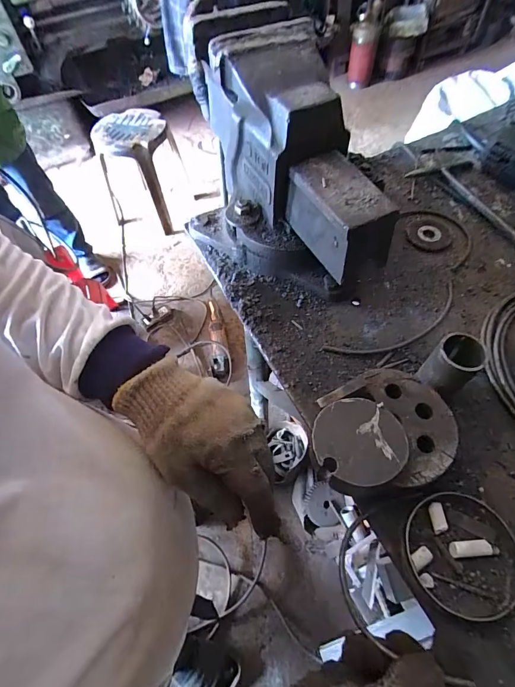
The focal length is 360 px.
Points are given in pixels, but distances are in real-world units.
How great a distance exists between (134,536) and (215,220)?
40.6 cm

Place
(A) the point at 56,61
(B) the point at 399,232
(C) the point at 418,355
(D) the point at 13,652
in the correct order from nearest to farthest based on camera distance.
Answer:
(D) the point at 13,652 → (C) the point at 418,355 → (B) the point at 399,232 → (A) the point at 56,61

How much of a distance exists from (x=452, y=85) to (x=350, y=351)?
1.80 meters

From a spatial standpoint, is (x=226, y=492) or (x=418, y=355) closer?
(x=226, y=492)

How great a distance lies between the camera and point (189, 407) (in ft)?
0.93

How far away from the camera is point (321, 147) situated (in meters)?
0.39

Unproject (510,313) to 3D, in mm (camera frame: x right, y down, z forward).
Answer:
(304, -36, 437)

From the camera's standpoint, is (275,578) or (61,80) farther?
(61,80)

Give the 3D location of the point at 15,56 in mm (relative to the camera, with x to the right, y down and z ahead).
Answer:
(-1082, -1286, 1629)

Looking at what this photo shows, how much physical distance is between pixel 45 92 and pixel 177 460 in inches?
96.29

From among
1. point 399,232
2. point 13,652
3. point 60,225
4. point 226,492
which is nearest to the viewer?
point 13,652

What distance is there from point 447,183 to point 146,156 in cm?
136.2

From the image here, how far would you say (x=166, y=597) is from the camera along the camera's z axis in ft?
0.81

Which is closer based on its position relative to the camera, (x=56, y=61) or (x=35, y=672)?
(x=35, y=672)

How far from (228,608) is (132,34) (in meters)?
2.52

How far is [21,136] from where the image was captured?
3.901 ft

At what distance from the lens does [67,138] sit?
6.792 feet

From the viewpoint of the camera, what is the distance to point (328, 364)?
41.2 centimetres

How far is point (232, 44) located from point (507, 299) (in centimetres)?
42.2

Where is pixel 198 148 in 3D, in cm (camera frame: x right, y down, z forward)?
(-36.1, -119.1, 222.4)

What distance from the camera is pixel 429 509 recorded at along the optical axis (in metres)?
0.33

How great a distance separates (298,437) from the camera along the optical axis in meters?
1.16

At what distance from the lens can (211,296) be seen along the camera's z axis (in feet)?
5.16
